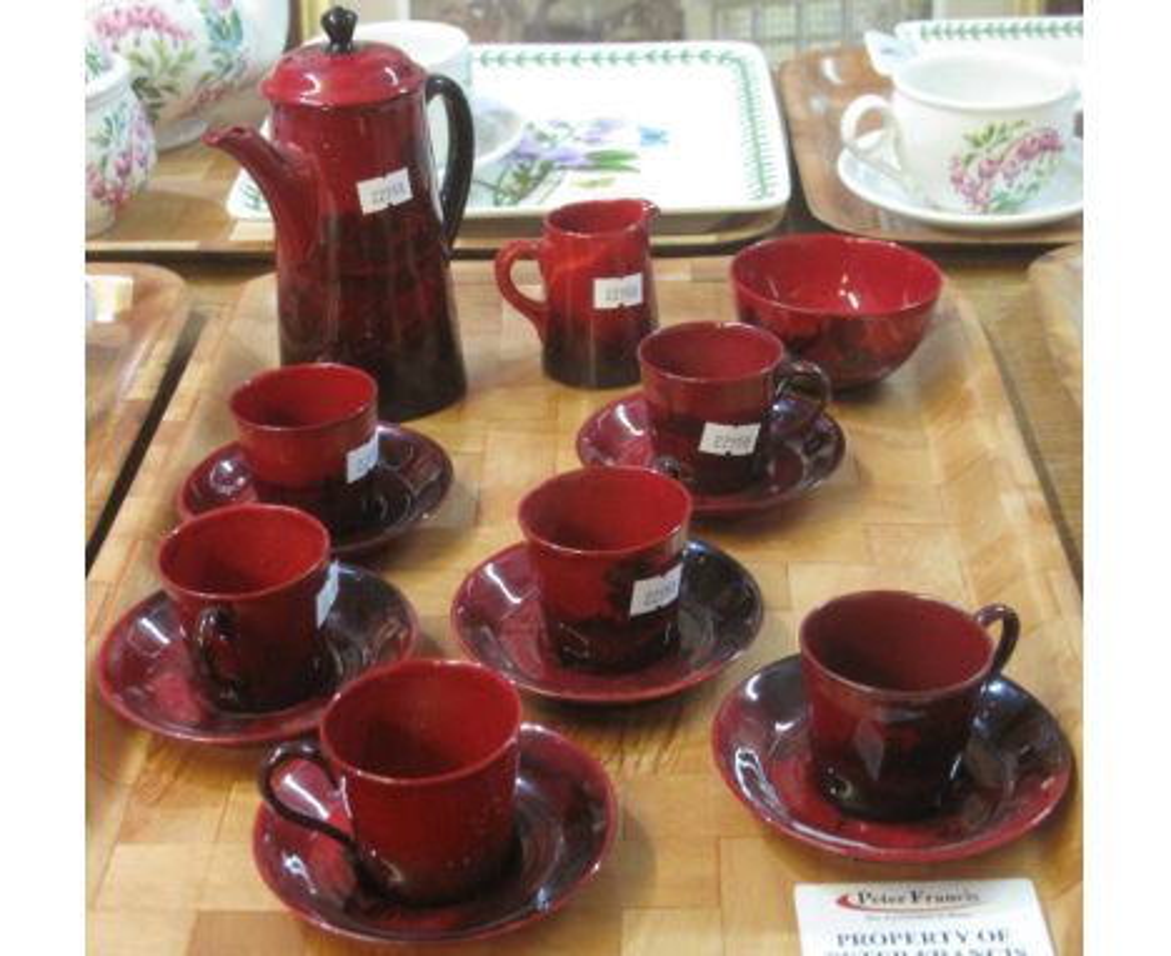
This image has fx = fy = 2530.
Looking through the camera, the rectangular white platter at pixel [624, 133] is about 4.9 feet away.
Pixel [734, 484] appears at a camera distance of 3.7 feet.
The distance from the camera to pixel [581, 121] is 5.0 feet.
